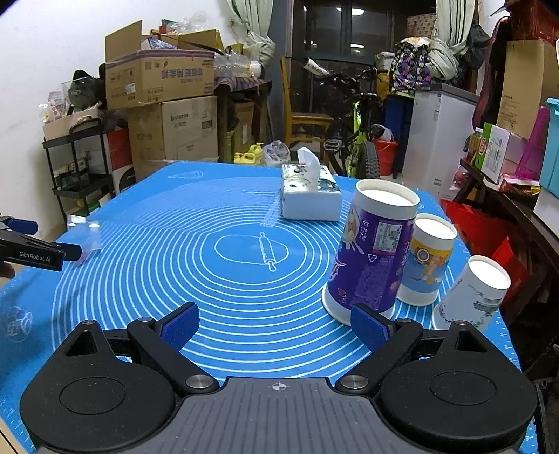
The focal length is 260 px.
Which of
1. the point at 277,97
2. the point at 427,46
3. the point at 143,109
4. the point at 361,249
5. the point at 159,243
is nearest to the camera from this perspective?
the point at 361,249

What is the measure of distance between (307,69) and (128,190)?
120.9 cm

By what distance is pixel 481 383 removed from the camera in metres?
0.042

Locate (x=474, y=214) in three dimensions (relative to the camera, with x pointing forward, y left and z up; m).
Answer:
(0.830, -0.772, 0.064)

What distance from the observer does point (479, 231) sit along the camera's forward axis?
81.4cm

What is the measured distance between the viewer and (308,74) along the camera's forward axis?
2600mm

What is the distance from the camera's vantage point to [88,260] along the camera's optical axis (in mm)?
291

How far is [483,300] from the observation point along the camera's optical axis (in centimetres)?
16.9

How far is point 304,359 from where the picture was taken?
196 mm

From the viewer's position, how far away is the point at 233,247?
1.090 ft

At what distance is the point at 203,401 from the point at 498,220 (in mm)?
1114

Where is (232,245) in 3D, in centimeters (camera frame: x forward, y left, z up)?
(33.6, 6.1, -2.4)

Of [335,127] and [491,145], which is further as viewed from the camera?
[335,127]

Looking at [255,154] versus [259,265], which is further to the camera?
[255,154]

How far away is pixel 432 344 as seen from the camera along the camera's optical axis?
8.0 centimetres

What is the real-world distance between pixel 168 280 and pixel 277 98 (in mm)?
2212

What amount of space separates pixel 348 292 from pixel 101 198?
1.204 meters

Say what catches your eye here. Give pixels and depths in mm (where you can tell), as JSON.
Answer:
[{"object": "tissue box", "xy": [309, 194], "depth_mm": 377}, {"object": "cup", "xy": [87, 241], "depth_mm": 287}, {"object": "white freezer", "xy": [441, 139], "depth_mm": 1146}, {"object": "bicycle", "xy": [350, 122]}]
